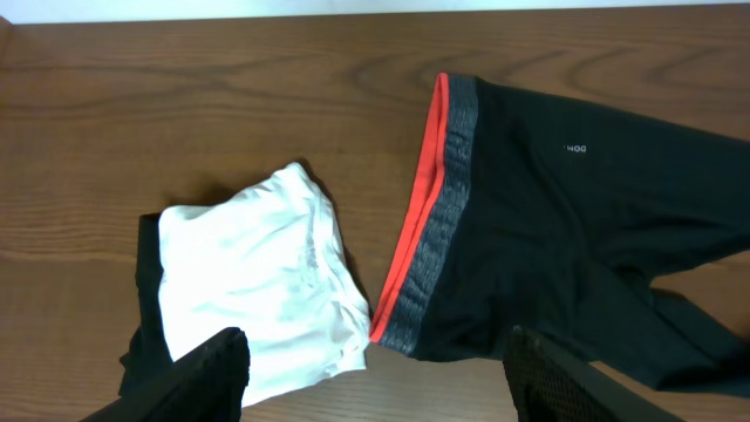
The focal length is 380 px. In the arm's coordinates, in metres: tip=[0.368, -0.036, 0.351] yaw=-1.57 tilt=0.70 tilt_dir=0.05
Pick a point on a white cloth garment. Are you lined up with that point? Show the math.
White cloth garment: at (256, 277)
Spot straight below the gripper: (388, 315)
Gap right in the image ≈ -0.137 m
Gap up in the image ≈ 0.039 m
Image right, in the arm's axes = (cos(yaw), sin(yaw)) = (cos(-1.57), sin(-1.57)) = (0.001, -1.000)
Image up, in the arm's axes = (-sin(yaw), cos(yaw)) = (1.000, 0.001)
Move = gap right × image right + gap up × image up = -0.137 × (0.001, -1.000) + 0.039 × (1.000, 0.001) = (0.039, 0.137) m
Target = tip + move = (0.368, -0.036) + (0.039, 0.137) = (0.407, 0.101) m
Length of the move = √(0.039² + 0.137²) = 0.142 m
Lined up (within 0.02 m)? 0.142 ≥ 0.02, so no
